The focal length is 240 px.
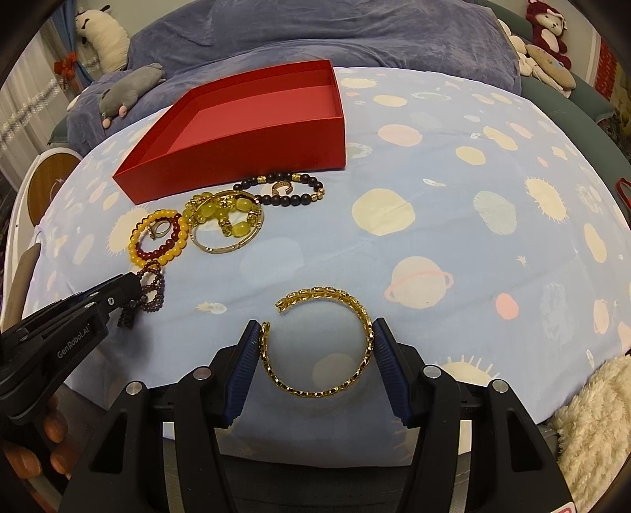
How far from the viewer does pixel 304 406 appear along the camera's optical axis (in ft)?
0.371

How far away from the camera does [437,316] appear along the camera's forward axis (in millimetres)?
128

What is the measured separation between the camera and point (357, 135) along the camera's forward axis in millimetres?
226

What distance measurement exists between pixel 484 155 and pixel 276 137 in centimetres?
21.6

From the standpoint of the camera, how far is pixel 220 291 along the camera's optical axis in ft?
0.504

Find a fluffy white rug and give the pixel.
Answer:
[592,414]

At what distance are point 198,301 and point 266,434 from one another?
9.6cm

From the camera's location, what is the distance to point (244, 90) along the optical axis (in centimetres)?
31.4

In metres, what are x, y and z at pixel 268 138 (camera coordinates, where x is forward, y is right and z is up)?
(0.170, -0.038, 0.099)

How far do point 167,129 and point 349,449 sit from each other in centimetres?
40.1

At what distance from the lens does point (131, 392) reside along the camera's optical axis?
0.055 metres

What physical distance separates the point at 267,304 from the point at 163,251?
0.359ft

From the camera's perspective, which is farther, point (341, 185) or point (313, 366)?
point (341, 185)

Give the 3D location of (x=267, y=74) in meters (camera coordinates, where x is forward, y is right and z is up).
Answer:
(0.293, -0.077, 0.301)

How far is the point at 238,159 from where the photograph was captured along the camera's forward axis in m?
0.186

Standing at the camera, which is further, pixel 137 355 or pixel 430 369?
pixel 137 355

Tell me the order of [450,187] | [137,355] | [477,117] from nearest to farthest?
[137,355], [450,187], [477,117]

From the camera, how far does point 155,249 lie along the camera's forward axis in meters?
0.183

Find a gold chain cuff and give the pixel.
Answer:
[316, 391]
